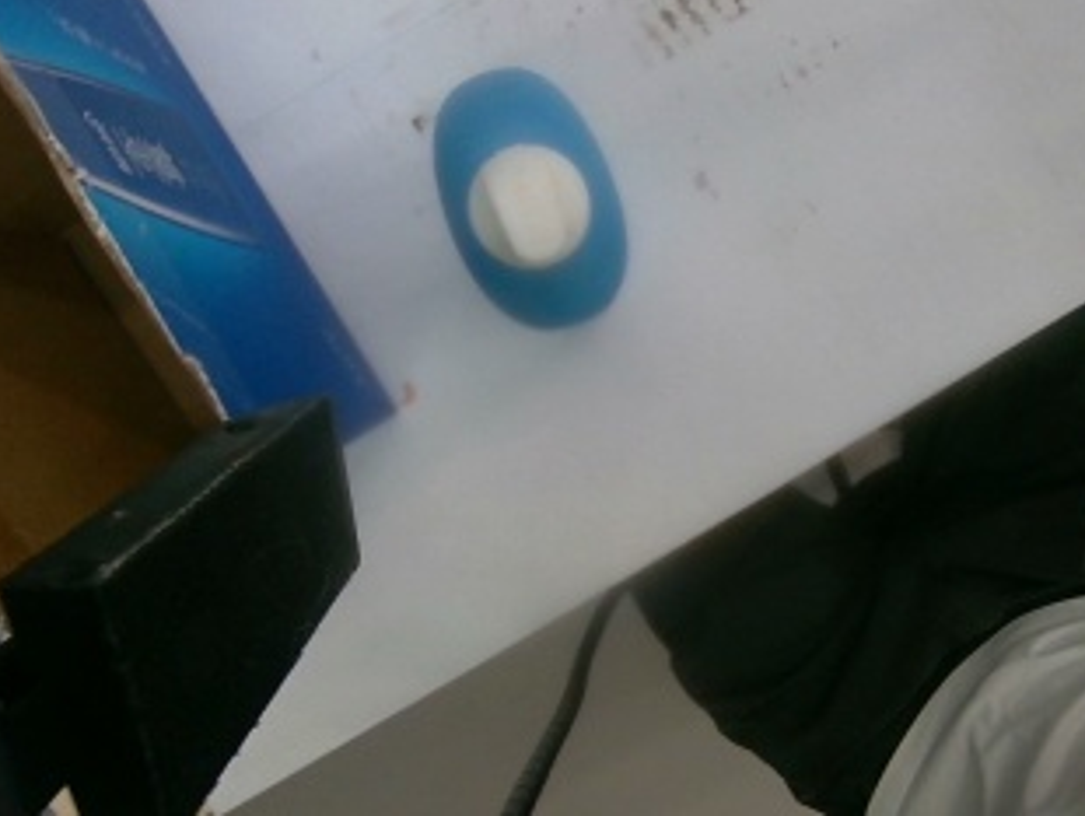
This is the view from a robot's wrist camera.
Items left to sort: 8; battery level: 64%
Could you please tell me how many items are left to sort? 8 items
Teleop here, how wide is the white cap at (526, 204) so I can set the jaws? No need to be exact. Tell me briefly. In reality, the white cap at (526, 204) is 3 centimetres wide.
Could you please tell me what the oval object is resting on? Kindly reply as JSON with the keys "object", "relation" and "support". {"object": "oval object", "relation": "on", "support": "table"}
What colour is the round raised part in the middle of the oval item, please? White or off-white
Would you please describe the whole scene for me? A blue oval object with a round white part in its middle sits on a pale, slightly marked tabletop, with an open blue cardboard box to its left. A black block-like part, probably of the gripper, juts in at the lower left. Beyond the table's edge there are a dark cable, dark fabric and some light grey fabric.
